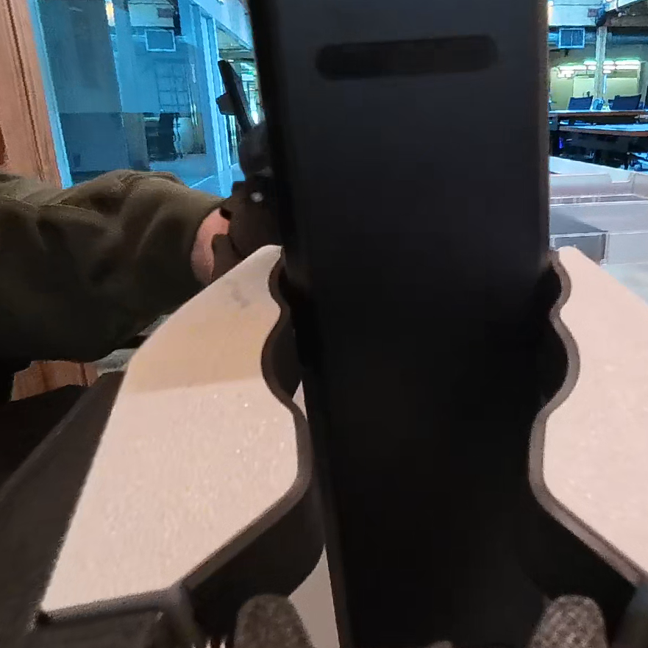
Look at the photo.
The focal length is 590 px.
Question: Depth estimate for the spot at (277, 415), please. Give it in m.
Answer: I'd estimate 0.086 meters.

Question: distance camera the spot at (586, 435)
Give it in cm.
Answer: Looks like 7.6 centimeters.

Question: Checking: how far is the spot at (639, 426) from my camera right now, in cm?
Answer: It's 7.7 centimeters away.

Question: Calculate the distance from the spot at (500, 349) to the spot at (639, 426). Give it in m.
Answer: Approximately 0.037 meters.

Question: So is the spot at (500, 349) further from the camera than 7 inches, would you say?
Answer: No

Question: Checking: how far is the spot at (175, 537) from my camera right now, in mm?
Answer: Close to 73 millimeters.

